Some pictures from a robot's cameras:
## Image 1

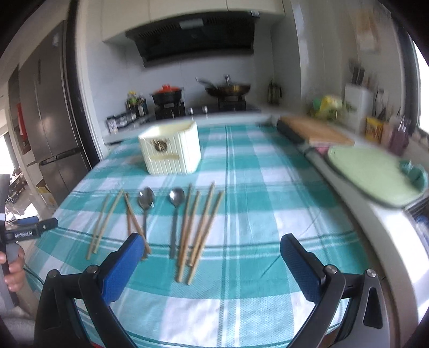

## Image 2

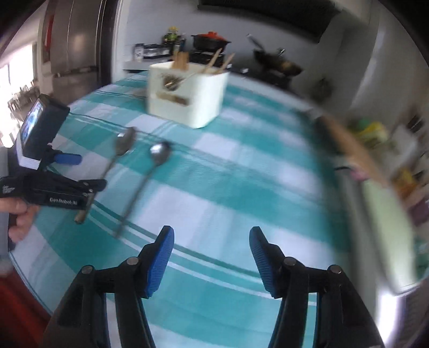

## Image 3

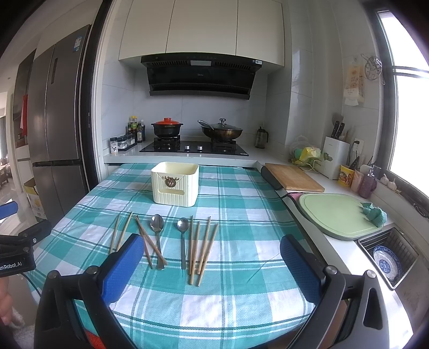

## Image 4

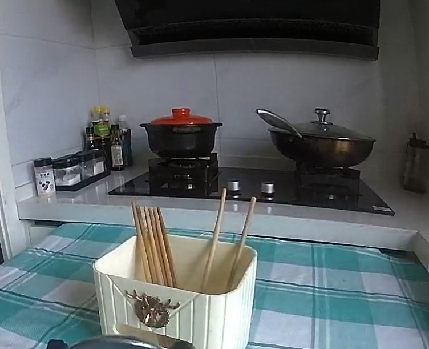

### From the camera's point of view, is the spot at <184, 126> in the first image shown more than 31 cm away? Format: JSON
{"value": true}

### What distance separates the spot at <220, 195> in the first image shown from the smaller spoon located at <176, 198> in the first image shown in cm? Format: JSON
{"value_cm": 10}

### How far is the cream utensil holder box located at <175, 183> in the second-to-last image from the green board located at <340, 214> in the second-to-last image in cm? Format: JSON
{"value_cm": 60}

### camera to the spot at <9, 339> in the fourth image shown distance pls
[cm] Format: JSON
{"value_cm": 38}

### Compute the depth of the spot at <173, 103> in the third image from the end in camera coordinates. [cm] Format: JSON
{"value_cm": 32}

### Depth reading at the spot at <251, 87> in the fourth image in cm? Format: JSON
{"value_cm": 129}

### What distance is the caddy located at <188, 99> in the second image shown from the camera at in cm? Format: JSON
{"value_cm": 30}

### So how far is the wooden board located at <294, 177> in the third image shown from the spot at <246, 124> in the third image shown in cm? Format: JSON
{"value_cm": 92}

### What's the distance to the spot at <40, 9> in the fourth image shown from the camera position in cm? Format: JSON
{"value_cm": 98}

